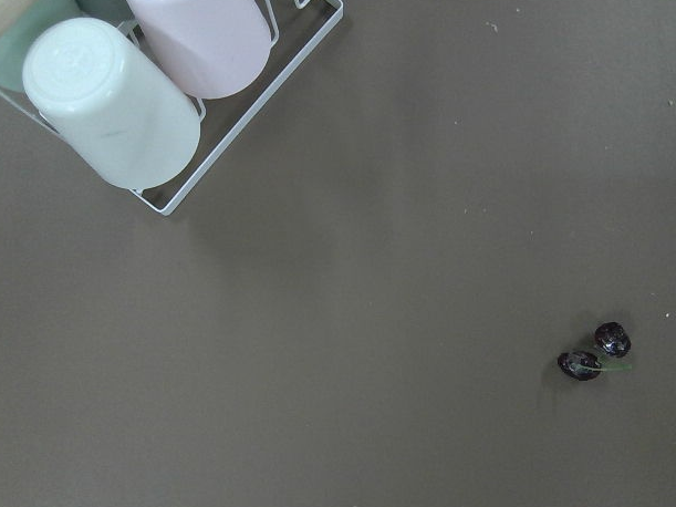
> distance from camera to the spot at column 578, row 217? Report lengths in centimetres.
about 41.3 centimetres
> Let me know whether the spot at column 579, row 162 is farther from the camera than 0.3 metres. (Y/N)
Y
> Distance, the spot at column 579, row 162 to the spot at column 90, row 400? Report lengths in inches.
about 16.9 inches
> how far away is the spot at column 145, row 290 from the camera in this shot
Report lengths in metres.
about 0.404 metres
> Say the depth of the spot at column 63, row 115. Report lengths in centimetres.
about 25.8 centimetres
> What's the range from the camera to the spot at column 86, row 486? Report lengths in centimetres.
about 38.4 centimetres
